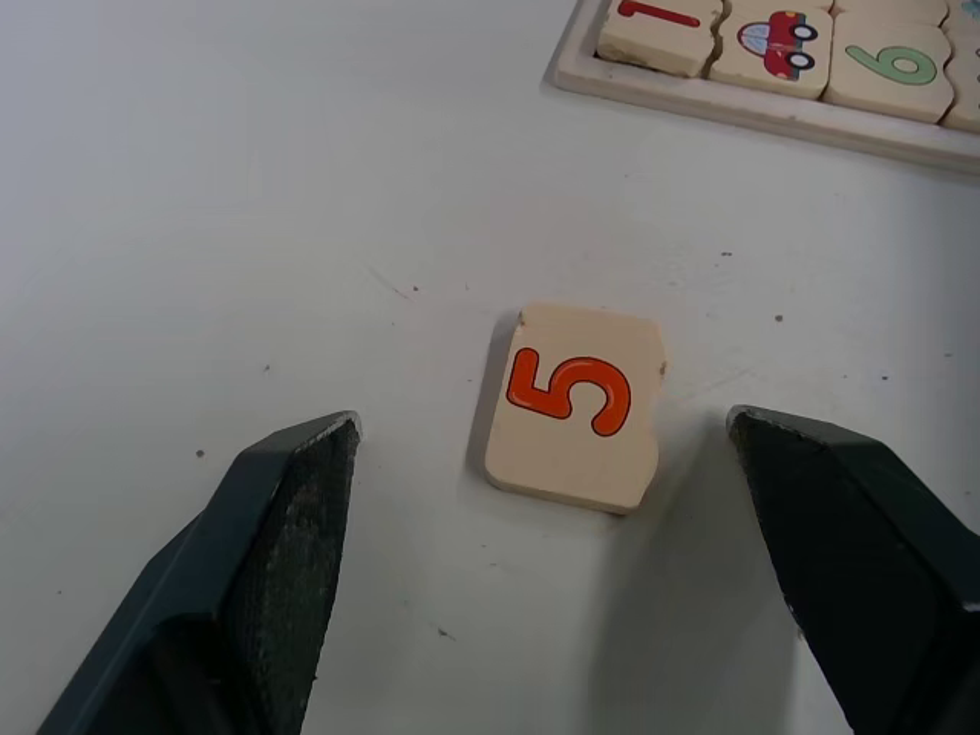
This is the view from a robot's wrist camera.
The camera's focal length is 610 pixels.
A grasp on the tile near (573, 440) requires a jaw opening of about 26 mm.
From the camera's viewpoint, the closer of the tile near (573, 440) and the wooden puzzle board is the tile.
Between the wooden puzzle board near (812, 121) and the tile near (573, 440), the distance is 100 mm.
